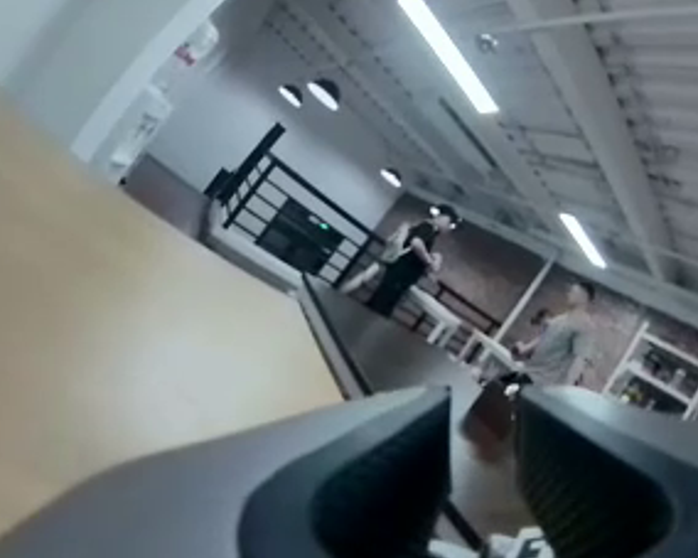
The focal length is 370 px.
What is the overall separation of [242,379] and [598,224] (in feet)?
15.719

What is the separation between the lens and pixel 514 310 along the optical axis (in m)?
4.825

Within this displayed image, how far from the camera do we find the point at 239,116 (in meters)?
5.289

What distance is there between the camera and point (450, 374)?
134.9cm

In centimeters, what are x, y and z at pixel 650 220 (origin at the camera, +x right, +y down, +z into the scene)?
(281.1, -48.2, 270.8)

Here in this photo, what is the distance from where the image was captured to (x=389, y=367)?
1041 mm

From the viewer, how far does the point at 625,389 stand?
3.419 meters

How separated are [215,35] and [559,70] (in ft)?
6.628

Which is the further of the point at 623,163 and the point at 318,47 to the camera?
the point at 318,47

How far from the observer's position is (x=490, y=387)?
102.3 cm

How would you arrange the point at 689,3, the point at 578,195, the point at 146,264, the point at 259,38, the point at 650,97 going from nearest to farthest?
the point at 146,264
the point at 689,3
the point at 650,97
the point at 578,195
the point at 259,38

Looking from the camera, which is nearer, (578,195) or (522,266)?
(578,195)

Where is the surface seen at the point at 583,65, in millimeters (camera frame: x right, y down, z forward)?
(1423, -1356, 1761)

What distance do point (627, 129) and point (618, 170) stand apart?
1.154 feet

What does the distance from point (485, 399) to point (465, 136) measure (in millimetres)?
4073

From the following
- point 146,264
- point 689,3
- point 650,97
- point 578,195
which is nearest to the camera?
point 146,264

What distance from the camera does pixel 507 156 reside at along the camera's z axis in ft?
13.243

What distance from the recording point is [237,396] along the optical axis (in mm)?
522

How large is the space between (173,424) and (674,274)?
487.7 cm

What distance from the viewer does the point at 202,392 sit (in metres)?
0.485

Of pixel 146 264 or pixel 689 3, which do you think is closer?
pixel 146 264

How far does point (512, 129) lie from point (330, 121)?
265.0cm

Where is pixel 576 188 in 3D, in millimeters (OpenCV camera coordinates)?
(2651, -1042, 3720)
